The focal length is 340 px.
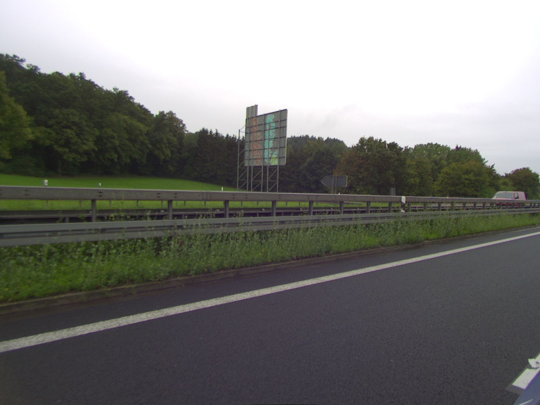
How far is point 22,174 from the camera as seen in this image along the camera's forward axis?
7682 cm

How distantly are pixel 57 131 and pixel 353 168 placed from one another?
7140cm

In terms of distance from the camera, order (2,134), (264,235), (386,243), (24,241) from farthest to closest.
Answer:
(2,134)
(386,243)
(264,235)
(24,241)

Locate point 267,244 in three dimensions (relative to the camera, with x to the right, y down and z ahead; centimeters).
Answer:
(-5, 92, 759)

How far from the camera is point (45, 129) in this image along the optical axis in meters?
79.3

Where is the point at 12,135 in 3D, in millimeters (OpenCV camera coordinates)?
(-18372, -4613, 24848)

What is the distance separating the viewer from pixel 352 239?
912 centimetres

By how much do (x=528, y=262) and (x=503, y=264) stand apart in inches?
33.0

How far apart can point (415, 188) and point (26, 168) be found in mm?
81646

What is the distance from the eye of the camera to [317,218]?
8.95 m

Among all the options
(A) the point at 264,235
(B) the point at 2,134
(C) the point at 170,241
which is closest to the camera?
(C) the point at 170,241

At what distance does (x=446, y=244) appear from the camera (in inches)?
430

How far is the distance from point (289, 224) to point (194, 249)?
2700mm

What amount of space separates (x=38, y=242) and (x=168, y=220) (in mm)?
2018

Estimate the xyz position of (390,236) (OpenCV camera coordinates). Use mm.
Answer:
(3680, 997, 10085)

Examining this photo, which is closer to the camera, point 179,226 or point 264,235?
point 179,226

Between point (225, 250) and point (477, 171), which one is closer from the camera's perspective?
point (225, 250)

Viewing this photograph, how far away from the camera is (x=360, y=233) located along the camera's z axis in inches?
362

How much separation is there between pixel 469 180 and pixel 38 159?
96.5 meters

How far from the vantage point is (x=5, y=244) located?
5.07 meters

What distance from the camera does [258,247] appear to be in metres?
7.48

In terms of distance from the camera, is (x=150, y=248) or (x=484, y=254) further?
(x=484, y=254)

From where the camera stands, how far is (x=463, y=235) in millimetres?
13209
